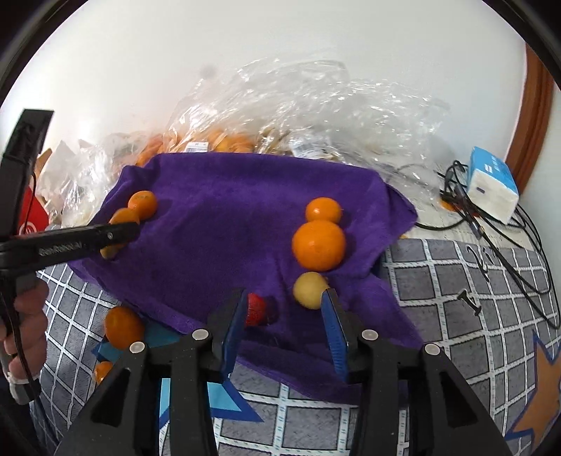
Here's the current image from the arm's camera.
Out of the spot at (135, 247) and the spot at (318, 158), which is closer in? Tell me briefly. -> It's the spot at (135, 247).
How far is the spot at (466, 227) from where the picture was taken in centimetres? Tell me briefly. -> Close to 20.2 centimetres.
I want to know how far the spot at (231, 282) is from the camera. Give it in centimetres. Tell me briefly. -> 17.5 centimetres, roughly.
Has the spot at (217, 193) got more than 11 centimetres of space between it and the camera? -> Yes.
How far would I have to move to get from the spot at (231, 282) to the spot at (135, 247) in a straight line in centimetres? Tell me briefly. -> It's about 13.3 centimetres.
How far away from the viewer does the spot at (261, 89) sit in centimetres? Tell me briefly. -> 28.2 centimetres, roughly.
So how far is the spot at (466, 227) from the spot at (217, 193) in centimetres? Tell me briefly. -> 32.1 centimetres
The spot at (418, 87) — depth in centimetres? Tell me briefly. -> Roughly 24.7 centimetres.
